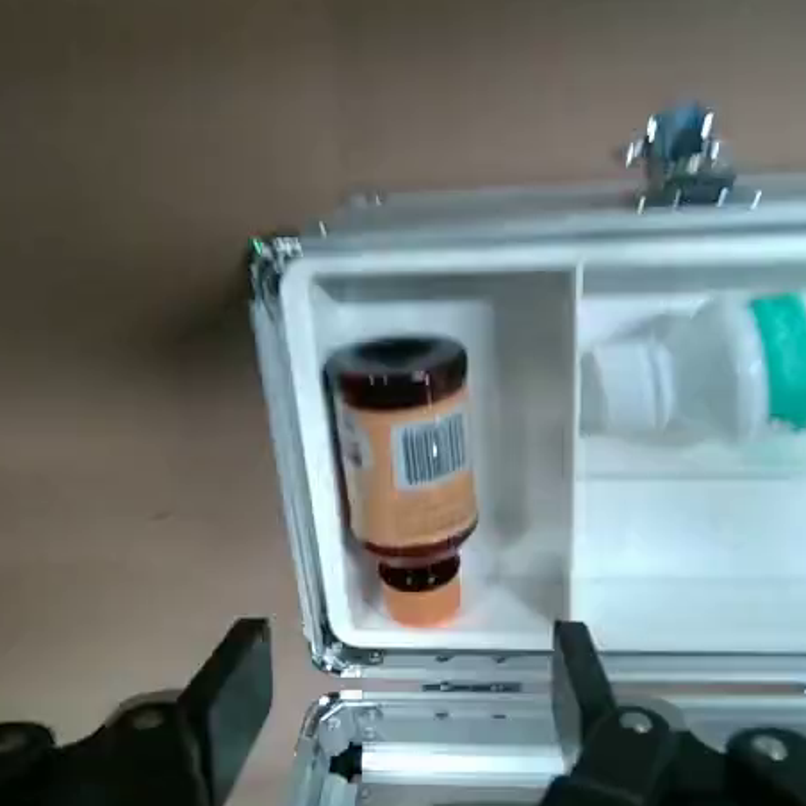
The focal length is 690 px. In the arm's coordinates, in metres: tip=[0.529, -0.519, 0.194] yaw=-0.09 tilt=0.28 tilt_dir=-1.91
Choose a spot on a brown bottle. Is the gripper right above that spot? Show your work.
Brown bottle: at (398, 387)
Going straight down, the gripper lands at: (444, 489)
Gap right in the image ≈ -0.013 m
Gap up in the image ≈ 0.036 m
Image right, in the arm's axes = (cos(yaw), sin(yaw)) = (cos(-0.09), sin(-0.09)) = (0.996, -0.090)
Image up, in the arm's axes = (-sin(yaw), cos(yaw)) = (0.090, 0.996)
Move = gap right * image right + gap up * image up = -0.013 * (0.996, -0.090) + 0.036 * (0.090, 0.996) = (-0.010, 0.037) m
Target = tip + move = (0.529, -0.519) + (-0.010, 0.037) = (0.519, -0.482) m
Length of the move = sqrt((-0.010)^2 + 0.037^2) = 0.038 m
Lined up (within 0.02 m)? 0.038 >= 0.02, so no
